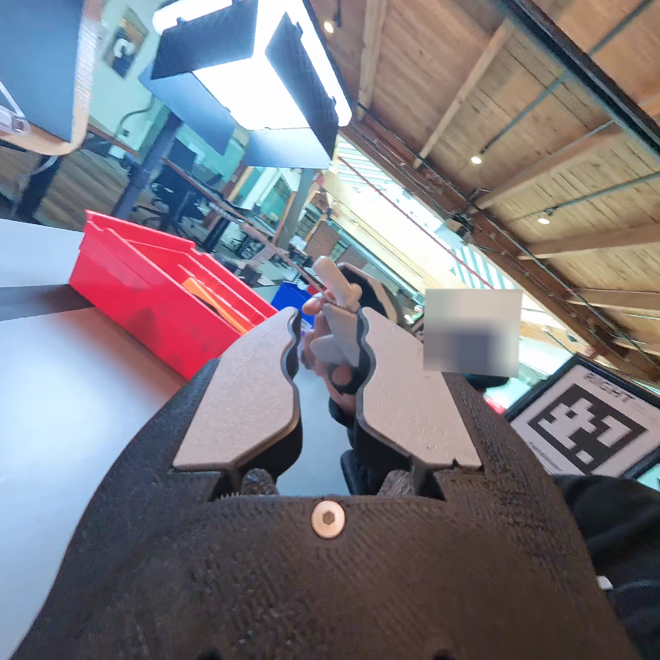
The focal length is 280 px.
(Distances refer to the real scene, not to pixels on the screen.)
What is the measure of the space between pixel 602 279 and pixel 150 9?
25.460ft

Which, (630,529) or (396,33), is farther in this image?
(396,33)

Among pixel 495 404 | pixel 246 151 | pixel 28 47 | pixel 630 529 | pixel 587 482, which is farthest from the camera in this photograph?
pixel 495 404

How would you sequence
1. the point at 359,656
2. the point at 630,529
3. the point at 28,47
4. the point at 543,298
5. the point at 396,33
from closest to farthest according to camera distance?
the point at 359,656
the point at 28,47
the point at 630,529
the point at 396,33
the point at 543,298

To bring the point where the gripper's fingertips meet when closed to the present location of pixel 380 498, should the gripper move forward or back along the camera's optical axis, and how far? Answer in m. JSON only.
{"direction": "back", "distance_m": 0.091}

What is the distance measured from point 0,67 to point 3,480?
322mm

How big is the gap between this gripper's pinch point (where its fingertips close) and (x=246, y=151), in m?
0.617

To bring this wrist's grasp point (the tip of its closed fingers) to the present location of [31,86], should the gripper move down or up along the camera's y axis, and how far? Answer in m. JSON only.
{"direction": "up", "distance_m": 0.211}

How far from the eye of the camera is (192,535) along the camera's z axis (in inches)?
1.87

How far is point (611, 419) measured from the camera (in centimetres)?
61.1

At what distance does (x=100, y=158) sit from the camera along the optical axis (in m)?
4.319

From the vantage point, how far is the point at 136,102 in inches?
181.62

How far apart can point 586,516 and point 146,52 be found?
680.9cm

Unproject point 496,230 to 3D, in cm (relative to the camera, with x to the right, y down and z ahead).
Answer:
(285.8, -171.7, 476.2)

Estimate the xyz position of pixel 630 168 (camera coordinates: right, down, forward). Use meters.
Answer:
(2.839, -1.529, 2.618)

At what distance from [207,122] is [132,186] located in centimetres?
20.1

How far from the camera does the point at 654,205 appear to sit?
276.8 cm

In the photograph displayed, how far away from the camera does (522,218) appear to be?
4318 mm

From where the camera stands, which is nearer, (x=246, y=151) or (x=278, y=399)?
(x=278, y=399)

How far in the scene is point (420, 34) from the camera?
9.649 feet

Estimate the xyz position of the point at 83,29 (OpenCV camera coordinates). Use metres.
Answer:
(-0.248, -0.301, 0.278)

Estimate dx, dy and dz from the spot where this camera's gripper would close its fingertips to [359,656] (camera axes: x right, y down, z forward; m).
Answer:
(0.004, 0.052, -0.108)

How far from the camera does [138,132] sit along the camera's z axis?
496.2 cm

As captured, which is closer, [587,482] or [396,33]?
[587,482]

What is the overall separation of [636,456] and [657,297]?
4864 mm

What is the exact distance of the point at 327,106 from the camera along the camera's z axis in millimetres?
427

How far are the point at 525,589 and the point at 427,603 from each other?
16mm
